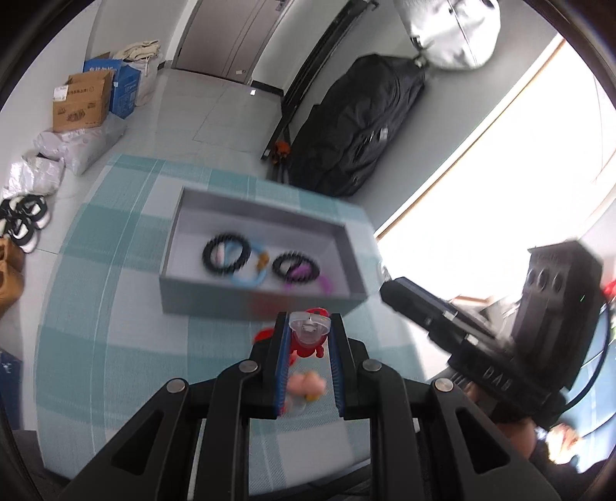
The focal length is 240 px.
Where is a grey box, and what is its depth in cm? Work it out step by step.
Location: (204, 214)
Edges: (255, 320), (279, 208)
Span in pixels = √((279 - 255)² + (320 - 208)²) = 115 px
Actual span ≈ 11.1 cm
Distance from the camera = focal length · actual span / span in pixels = 240 · 11.1 / 115 = 23.2 cm
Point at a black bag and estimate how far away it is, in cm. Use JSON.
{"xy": [343, 138], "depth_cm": 47.5}
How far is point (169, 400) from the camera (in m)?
0.06
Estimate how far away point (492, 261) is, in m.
0.78
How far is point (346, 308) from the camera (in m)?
0.22
